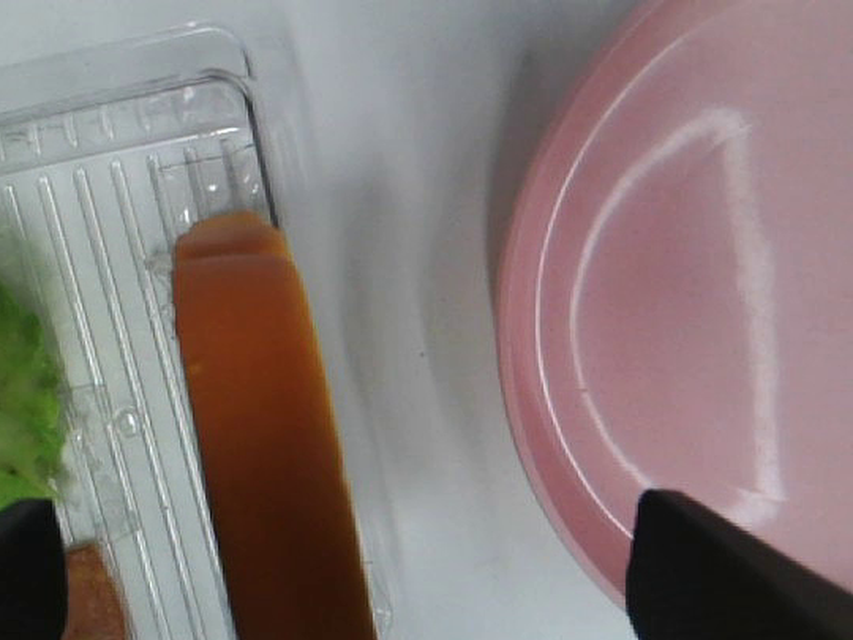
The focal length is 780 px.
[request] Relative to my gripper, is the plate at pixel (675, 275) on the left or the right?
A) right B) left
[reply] A) right
